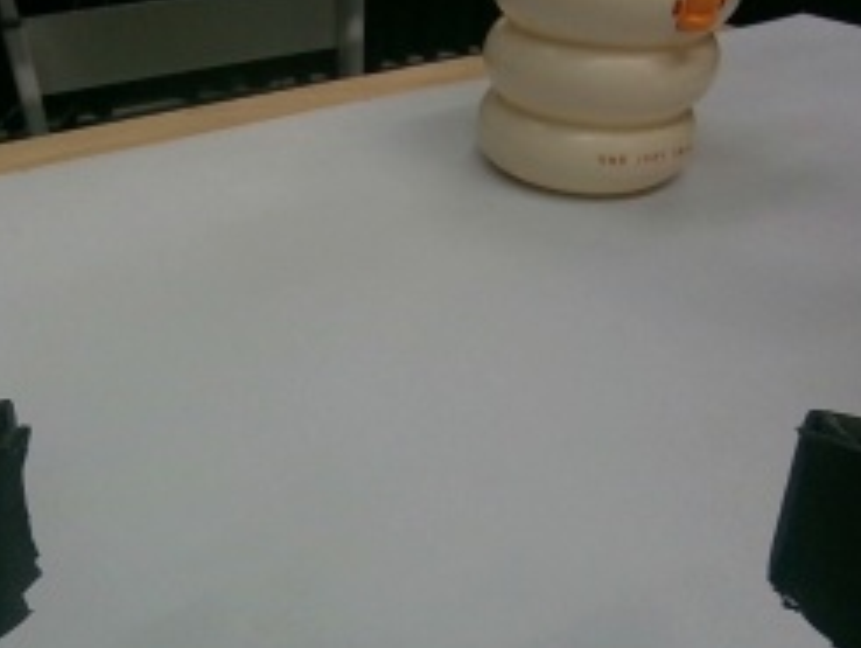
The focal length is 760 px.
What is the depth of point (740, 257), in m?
0.309
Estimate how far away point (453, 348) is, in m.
0.262
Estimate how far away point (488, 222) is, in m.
0.333
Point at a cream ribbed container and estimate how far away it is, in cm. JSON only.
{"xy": [600, 50], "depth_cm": 31.0}
